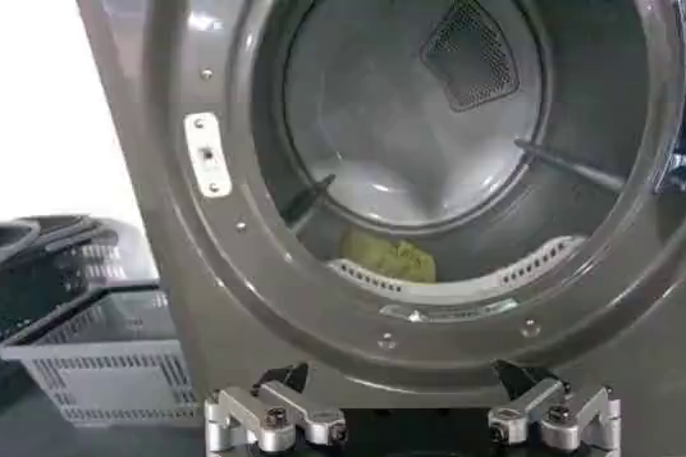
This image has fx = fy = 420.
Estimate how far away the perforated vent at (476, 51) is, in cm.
10.9
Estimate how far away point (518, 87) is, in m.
0.116
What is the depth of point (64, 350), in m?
0.086
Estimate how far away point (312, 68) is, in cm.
11.5
